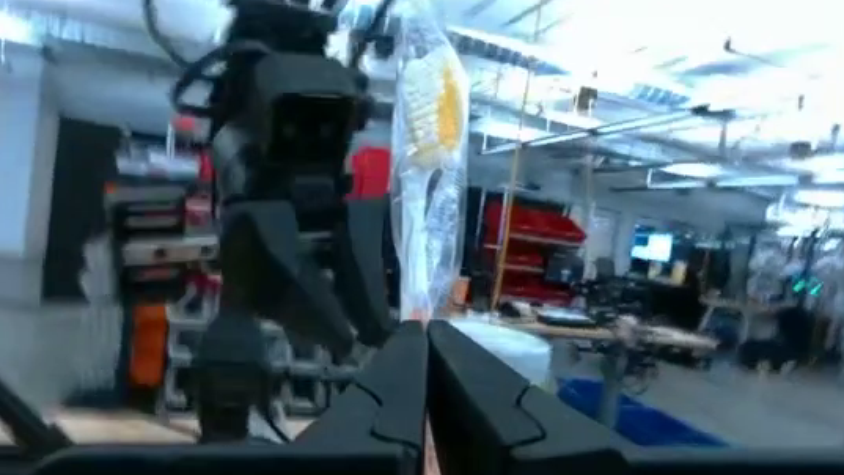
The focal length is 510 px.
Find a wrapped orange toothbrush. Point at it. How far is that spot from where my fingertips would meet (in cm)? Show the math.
Where the fingertips would meet: pixel (423, 339), depth ≈ 10.9 cm
Wrapped orange toothbrush: pixel (429, 140), depth ≈ 12.2 cm
Ahead = object depth − fingertip depth = 12.2 − 10.9 = 1.3 cm
Right of the fingertips ≈ 0.3 cm
Down from the fingertips ≈ -4.5 cm
Distance = √(ahead² + right² + down²) = √(1.3² + 0.3² + (-4.5)²) = 4.7 cm
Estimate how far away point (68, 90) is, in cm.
433.9
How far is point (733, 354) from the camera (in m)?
5.009
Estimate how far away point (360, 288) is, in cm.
23.0
